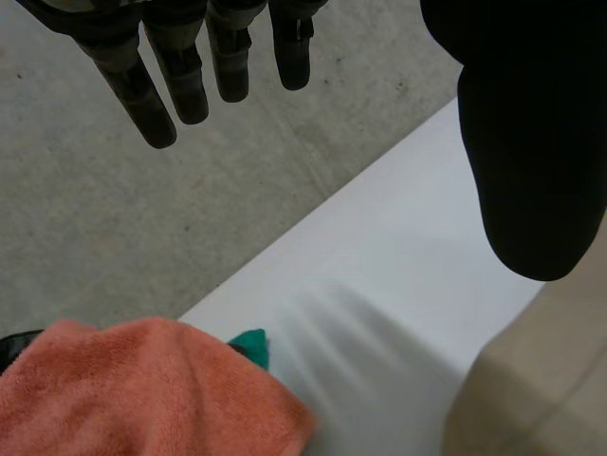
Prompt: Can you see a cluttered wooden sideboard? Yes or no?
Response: no

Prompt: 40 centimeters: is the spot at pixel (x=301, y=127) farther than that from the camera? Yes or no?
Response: yes

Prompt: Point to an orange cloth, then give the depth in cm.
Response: (x=134, y=400), 21.7 centimeters

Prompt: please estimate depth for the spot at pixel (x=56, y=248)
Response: about 50.5 centimeters

